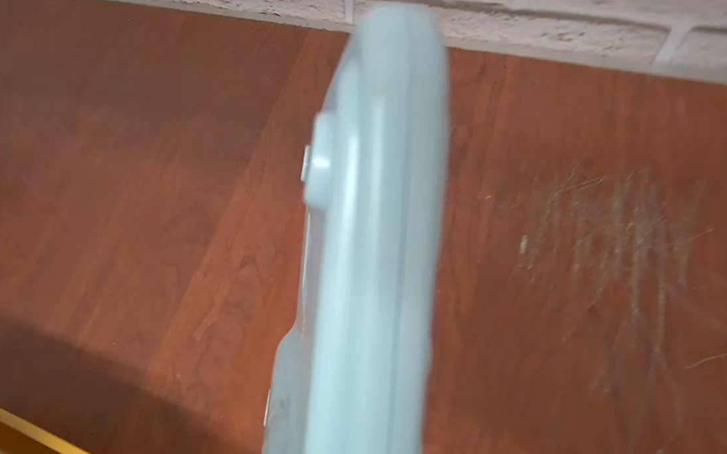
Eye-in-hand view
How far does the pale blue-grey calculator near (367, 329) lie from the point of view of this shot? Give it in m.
Estimated at 0.056 metres.
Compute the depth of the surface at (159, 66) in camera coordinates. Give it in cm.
Roughly 48.1 centimetres from the viewpoint.
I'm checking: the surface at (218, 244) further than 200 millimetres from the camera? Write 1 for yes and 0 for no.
1
